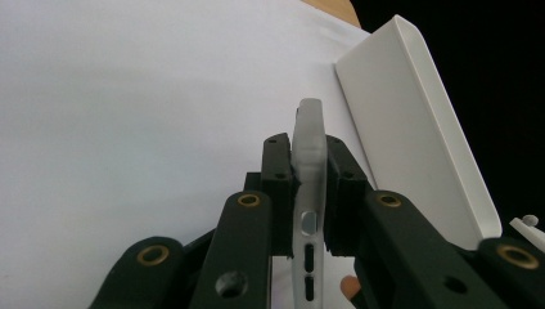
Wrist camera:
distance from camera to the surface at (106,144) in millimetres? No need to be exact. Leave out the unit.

164

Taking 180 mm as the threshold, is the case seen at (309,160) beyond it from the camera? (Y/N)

N

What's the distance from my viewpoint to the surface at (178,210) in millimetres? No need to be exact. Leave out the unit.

180

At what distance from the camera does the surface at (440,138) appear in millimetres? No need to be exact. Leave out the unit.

293

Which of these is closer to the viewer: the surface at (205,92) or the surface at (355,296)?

surface at (355,296)

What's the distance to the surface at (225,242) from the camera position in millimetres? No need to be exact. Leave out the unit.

59

